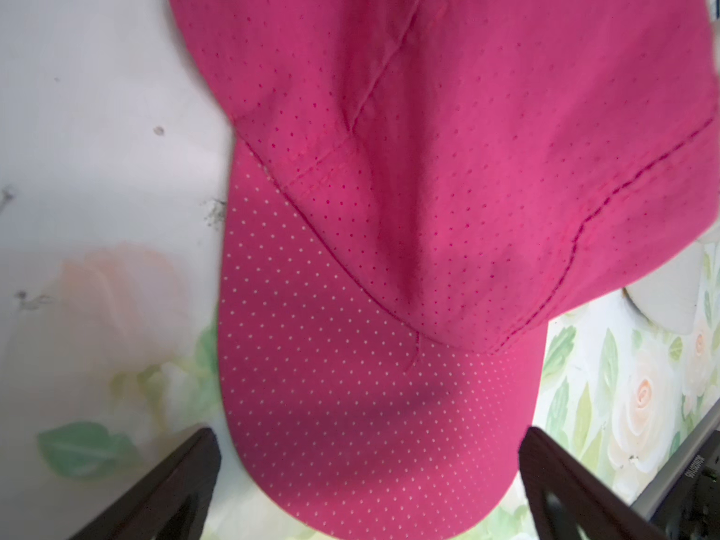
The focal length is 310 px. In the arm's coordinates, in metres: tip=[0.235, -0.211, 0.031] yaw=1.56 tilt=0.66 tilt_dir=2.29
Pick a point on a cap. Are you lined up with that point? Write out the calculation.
Cap: pixel (476, 156)
Spot straight below the gripper: (338, 410)
Gap right in the picture ≈ 0.020 m
Gap up in the picture ≈ 0.078 m
Picture right, in the arm's axes = (cos(yaw), sin(yaw)) = (cos(1.56), sin(1.56)) = (0.011, 1.000)
Picture up, in the arm's axes = (-sin(yaw), cos(yaw)) = (-1.000, 0.011)
Move = gap right × picture right + gap up × picture up = 0.020 × (0.011, 1.000) + 0.078 × (-1.000, 0.011) = (-0.078, 0.021) m
Goal = tip + move = (0.235, -0.211) + (-0.078, 0.021) = (0.157, -0.190) m
Length of the move = √((-0.078)² + 0.021²) = 0.081 m
Lined up (within 0.02 m)? 0.081 ≥ 0.02, so no
